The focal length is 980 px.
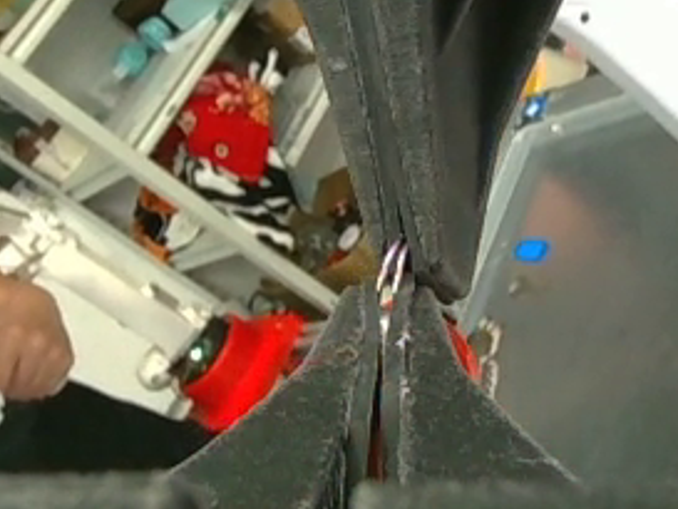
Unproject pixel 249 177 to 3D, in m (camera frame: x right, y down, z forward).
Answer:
(-0.192, -0.171, 2.161)

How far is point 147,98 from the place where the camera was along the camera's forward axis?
2.24m

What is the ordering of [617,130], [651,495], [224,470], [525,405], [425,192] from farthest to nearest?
[617,130], [525,405], [425,192], [224,470], [651,495]

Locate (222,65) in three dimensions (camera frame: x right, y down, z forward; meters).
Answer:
(-0.269, -0.442, 2.285)

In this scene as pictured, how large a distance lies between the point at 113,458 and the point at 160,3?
149.4 cm

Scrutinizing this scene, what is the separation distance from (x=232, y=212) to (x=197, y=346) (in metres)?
1.07

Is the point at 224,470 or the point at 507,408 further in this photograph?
the point at 507,408

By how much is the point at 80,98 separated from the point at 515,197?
166.2cm

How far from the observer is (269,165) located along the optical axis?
2.17m

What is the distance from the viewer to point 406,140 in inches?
5.54

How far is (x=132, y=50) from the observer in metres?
2.45

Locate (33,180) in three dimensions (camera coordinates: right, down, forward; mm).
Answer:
(-707, -178, 2342)

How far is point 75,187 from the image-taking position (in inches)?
91.39

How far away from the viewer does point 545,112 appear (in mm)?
1068

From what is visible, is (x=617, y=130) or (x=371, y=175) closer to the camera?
(x=371, y=175)

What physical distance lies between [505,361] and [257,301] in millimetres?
1637

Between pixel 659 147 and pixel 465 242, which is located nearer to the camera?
pixel 465 242

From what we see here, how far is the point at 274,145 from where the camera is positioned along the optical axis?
2.30 metres

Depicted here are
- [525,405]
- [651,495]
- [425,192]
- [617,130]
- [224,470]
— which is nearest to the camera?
[651,495]

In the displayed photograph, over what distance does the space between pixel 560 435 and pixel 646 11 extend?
38.6 cm

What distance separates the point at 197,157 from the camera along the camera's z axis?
218.1 cm

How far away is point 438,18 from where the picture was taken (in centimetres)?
14.4

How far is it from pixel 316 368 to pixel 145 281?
1.07 m
